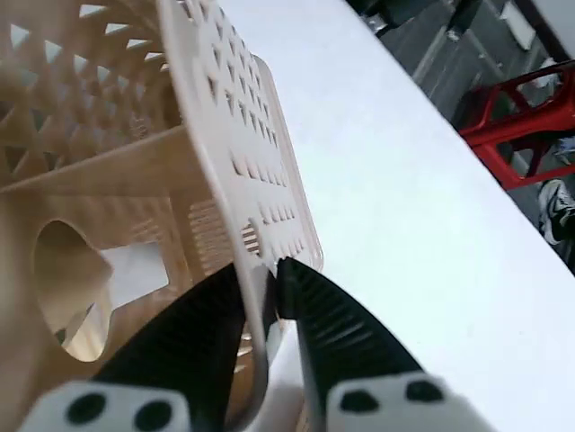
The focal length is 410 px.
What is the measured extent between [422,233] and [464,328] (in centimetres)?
9.6

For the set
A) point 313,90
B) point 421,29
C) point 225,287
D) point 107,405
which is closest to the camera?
point 107,405

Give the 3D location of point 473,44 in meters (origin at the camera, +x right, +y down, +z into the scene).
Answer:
(0.799, -0.687, 1.727)

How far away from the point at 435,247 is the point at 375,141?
11.0 cm

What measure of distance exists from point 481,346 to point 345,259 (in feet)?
0.56

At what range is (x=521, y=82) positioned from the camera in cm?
161.2

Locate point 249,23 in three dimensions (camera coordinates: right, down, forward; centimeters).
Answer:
(-2.7, -14.6, 32.5)

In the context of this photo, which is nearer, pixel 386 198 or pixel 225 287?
pixel 225 287

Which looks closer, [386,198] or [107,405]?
[107,405]

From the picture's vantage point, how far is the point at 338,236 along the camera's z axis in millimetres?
321

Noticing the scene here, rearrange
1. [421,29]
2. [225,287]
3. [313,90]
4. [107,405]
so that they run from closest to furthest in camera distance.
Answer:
[107,405] → [225,287] → [313,90] → [421,29]

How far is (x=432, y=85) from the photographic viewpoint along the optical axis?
1563 mm

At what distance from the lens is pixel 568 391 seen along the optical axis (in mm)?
432

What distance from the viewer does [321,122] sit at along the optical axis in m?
0.34

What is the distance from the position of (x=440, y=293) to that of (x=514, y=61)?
1881 millimetres

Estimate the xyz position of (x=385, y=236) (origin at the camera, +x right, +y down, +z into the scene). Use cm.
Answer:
(8.6, 2.4, 34.4)

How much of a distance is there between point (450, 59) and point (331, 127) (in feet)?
5.04

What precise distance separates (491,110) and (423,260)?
1.45m

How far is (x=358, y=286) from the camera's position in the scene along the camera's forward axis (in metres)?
0.32

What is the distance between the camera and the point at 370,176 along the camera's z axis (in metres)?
0.35

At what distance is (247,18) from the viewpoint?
325 millimetres

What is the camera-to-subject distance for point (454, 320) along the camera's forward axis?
14.49 inches

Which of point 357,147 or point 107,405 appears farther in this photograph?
point 357,147
